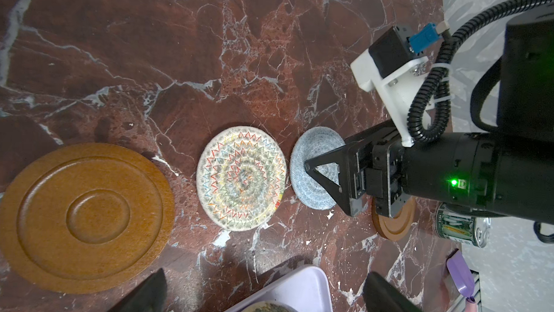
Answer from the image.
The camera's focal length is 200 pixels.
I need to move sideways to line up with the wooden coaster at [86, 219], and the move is 139 millimetres left.
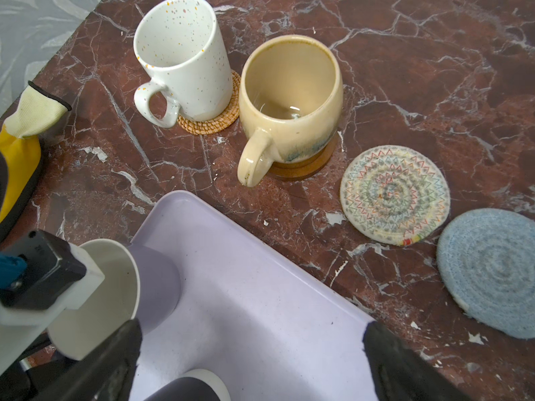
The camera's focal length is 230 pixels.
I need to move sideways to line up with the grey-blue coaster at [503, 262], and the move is 238 millimetres right.
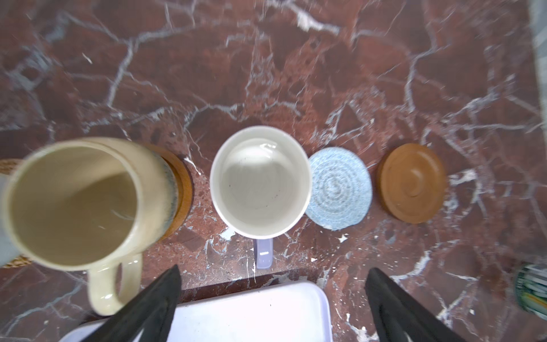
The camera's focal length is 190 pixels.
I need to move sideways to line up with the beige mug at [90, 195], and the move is 182 millimetres left.
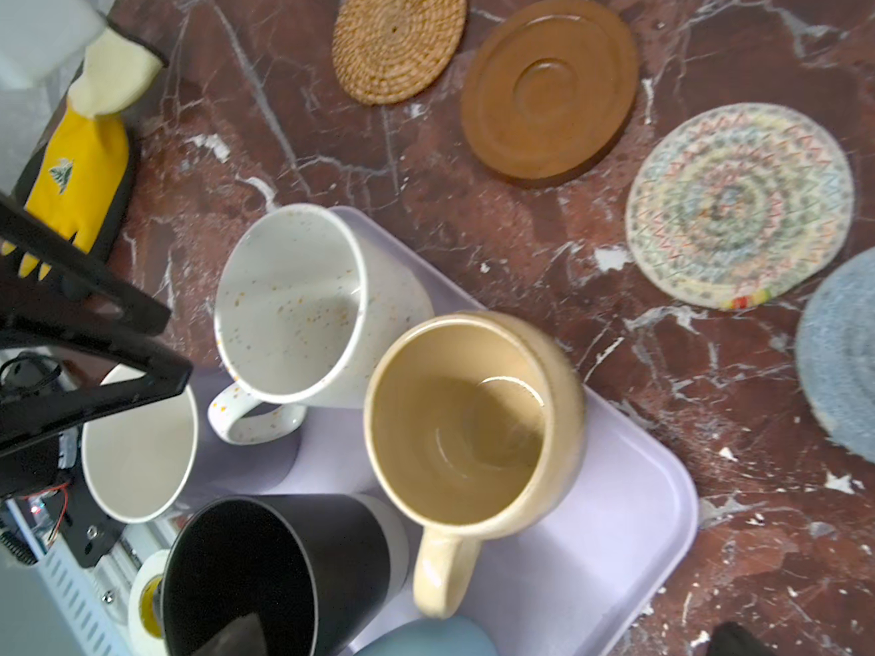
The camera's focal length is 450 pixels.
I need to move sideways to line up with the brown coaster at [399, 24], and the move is 61 millimetres left.
